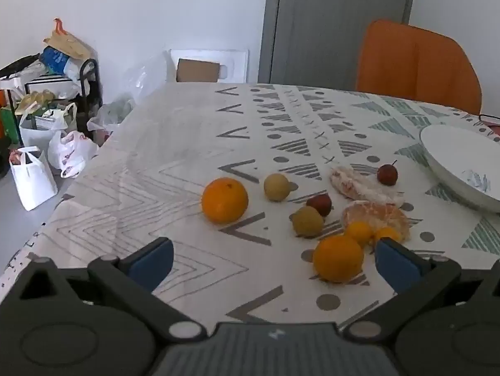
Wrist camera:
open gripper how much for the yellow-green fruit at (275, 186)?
About 2.6cm.
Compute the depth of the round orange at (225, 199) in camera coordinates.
That's 25.8cm.
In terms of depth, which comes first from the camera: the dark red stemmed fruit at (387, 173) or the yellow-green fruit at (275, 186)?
Should be the yellow-green fruit.
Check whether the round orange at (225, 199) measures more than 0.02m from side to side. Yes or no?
yes
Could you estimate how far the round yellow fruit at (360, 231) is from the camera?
Depth: 25.9cm.
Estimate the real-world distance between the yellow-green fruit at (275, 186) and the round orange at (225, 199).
~6.0cm
